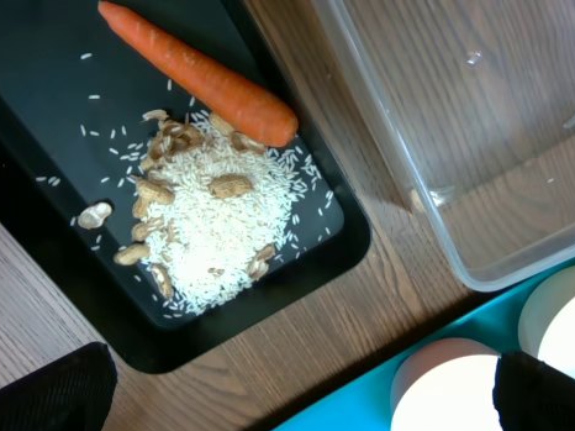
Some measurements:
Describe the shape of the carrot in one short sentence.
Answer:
The carrot is long and tapers toward one end.
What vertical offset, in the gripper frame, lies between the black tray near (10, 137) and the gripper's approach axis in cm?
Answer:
0.9 cm up
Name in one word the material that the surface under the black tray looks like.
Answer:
Wood
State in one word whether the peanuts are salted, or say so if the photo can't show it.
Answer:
Unknown
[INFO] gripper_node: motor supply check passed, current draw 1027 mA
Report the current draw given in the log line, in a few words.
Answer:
1027 mA
